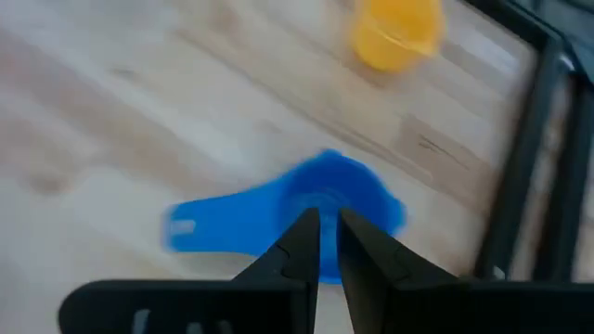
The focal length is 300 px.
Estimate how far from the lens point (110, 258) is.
approx. 7.7 in

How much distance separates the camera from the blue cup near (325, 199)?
approx. 7.8 in

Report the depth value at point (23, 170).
approx. 7.9 in

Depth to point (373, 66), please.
approx. 10.9 in

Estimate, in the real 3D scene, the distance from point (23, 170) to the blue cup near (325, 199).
approx. 7.9 in

